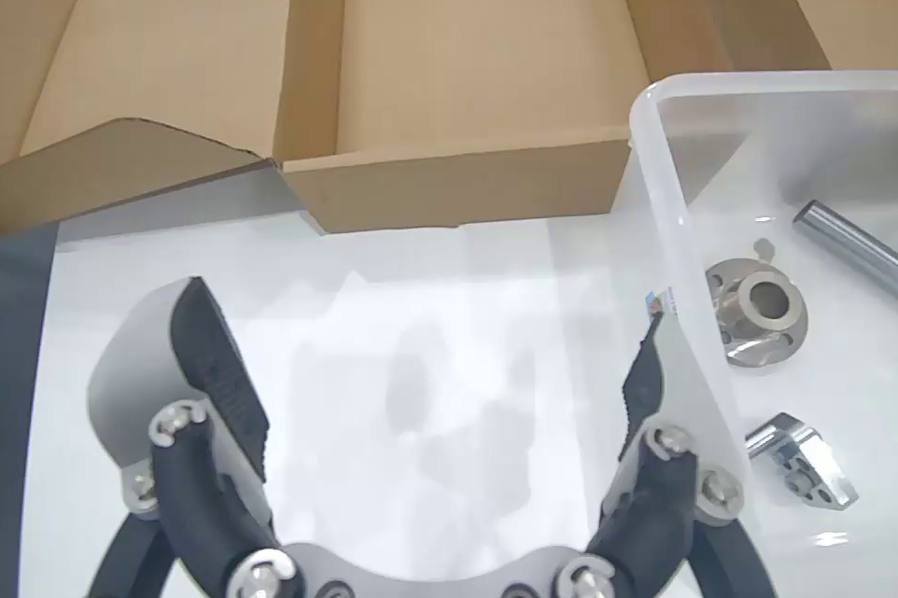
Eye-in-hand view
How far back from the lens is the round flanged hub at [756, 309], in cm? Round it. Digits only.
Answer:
21
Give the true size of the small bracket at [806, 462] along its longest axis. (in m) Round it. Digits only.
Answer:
0.05
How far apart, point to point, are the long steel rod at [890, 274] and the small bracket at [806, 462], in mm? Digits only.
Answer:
113
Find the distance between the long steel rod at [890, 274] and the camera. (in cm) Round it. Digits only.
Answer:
21
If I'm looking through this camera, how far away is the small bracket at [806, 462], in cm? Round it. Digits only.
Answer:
18
